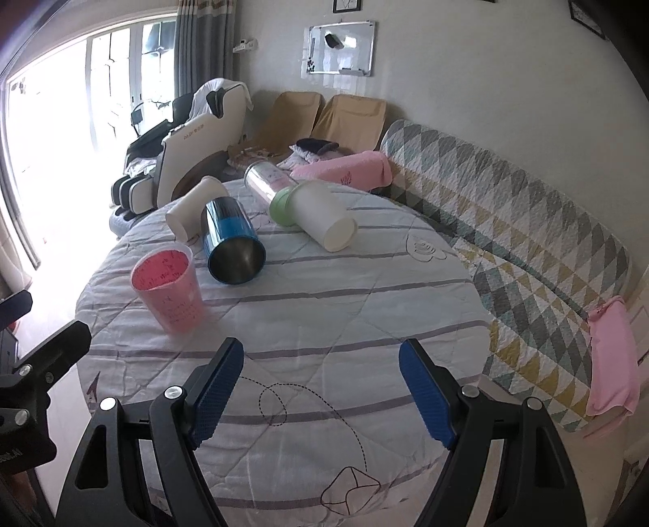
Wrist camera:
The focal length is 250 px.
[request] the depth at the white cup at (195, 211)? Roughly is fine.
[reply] Roughly 12 in
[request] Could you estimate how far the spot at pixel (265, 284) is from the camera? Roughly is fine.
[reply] Roughly 11 in
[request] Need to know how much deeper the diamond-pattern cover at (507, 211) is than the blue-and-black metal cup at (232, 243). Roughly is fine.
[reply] Roughly 26 in
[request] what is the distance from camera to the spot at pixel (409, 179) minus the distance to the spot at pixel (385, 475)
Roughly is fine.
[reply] Roughly 41 in
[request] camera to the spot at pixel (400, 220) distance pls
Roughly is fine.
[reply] Roughly 16 in
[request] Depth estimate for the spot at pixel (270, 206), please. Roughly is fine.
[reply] Roughly 13 in
